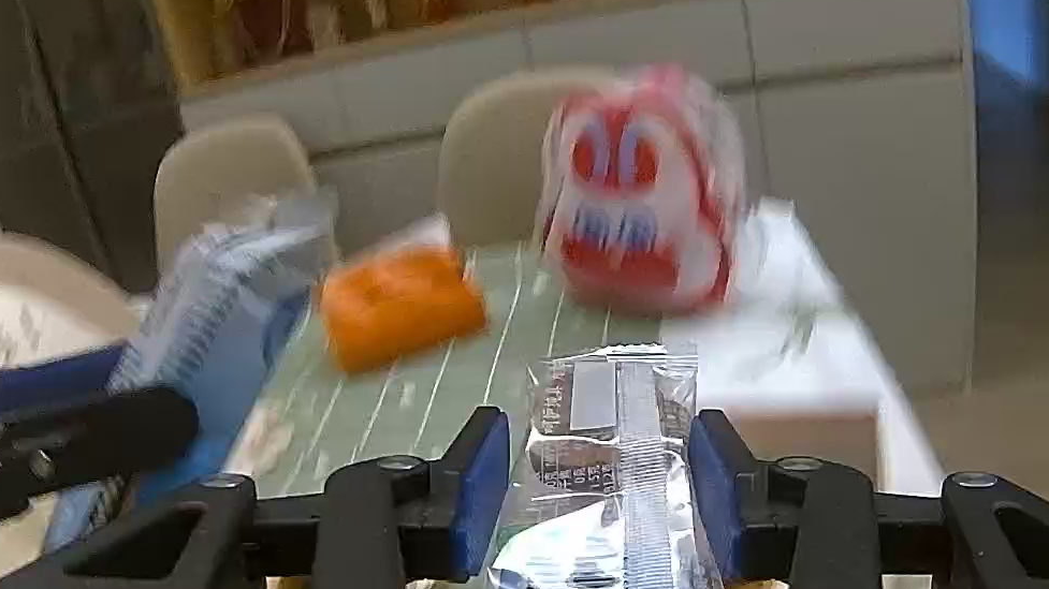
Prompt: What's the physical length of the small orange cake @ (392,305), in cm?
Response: 14.2 centimeters

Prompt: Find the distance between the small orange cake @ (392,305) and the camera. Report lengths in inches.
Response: 28.8 inches

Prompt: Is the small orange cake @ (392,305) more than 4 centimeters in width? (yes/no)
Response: yes

